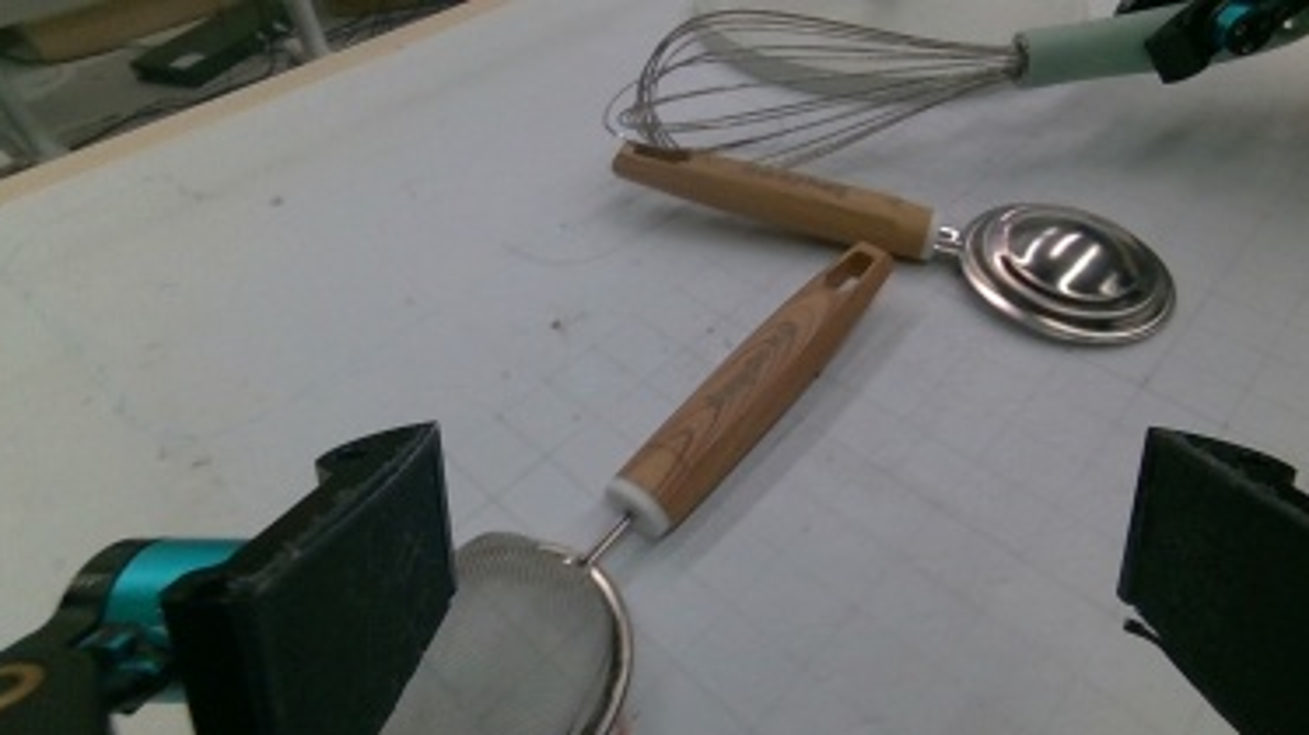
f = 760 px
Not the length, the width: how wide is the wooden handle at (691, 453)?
0.8 in

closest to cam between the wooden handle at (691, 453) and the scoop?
the wooden handle

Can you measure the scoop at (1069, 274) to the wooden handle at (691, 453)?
6.0 in

